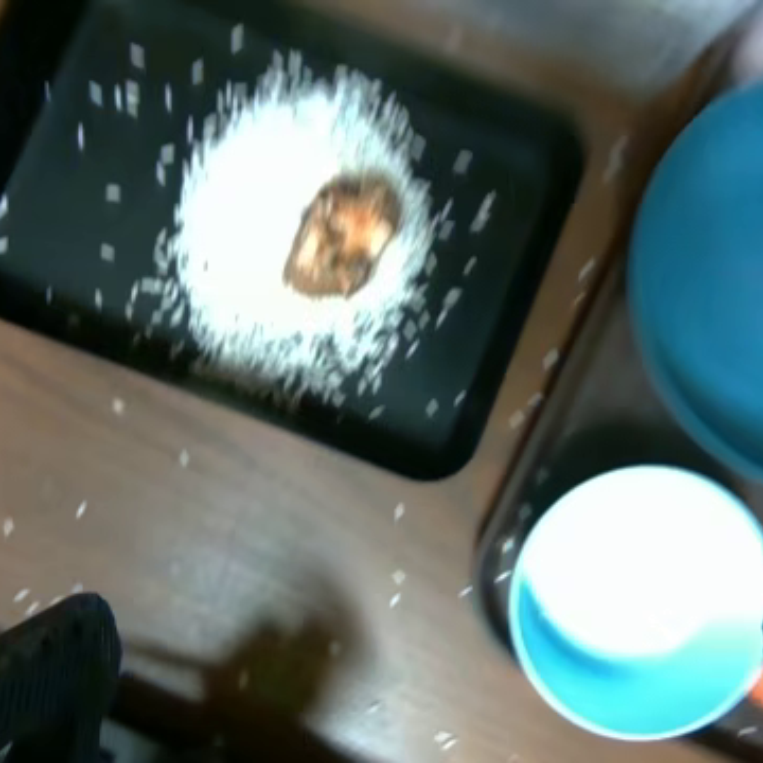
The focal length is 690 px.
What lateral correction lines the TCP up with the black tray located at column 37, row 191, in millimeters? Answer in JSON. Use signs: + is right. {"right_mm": -201}
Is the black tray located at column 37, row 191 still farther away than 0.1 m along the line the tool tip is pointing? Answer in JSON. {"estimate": true}
